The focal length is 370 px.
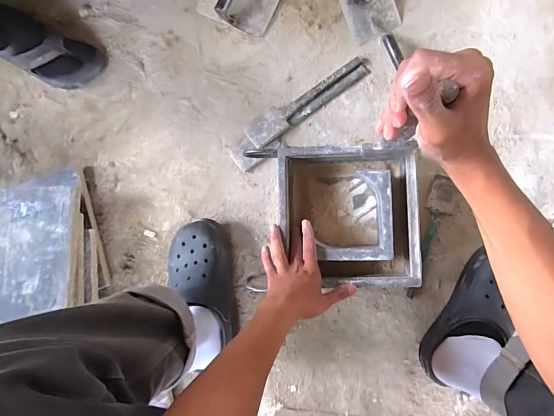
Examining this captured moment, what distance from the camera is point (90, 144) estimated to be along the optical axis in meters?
0.823

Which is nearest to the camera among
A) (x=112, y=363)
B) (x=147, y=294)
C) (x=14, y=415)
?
(x=14, y=415)

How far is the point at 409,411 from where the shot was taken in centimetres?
65.9

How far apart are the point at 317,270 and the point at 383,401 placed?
30.5 cm

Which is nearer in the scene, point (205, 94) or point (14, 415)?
point (14, 415)

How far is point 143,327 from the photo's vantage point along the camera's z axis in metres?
0.478

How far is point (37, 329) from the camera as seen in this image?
14.27 inches

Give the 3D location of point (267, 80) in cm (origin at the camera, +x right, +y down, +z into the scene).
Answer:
(-1.6, -27.2, 76.9)

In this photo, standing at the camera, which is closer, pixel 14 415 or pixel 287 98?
pixel 14 415

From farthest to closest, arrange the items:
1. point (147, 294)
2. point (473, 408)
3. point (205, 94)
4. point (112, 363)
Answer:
point (205, 94), point (473, 408), point (147, 294), point (112, 363)

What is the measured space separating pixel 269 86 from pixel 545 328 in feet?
2.127

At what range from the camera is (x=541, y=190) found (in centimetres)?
64.3

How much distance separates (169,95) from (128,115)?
0.098 metres

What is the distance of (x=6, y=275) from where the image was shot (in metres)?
0.729

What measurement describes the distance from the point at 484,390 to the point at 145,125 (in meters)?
0.786

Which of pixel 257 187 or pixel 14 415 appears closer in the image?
pixel 14 415

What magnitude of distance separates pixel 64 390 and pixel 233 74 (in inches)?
25.77

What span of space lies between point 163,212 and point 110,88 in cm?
31.2

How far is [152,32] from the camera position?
0.836 m

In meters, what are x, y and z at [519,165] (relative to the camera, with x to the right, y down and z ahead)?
(0.473, -0.082, 0.652)

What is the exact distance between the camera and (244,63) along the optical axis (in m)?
0.789

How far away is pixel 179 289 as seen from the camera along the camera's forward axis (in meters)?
0.683

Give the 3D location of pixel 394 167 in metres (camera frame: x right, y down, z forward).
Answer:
(0.219, -0.077, 0.651)
